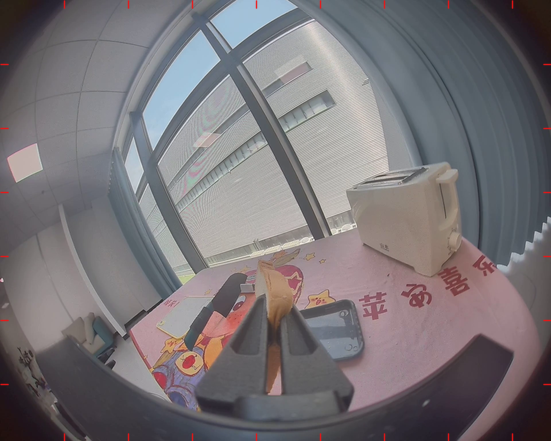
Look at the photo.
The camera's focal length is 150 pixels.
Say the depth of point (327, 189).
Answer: 0.759 m.
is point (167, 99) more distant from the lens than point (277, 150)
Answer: Yes.
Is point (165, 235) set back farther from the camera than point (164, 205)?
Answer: Yes.
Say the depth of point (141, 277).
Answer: 1.702 m.
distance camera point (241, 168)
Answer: 0.884 m.
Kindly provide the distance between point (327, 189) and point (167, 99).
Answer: 1.545 m.
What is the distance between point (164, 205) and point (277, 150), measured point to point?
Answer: 1.282 m.
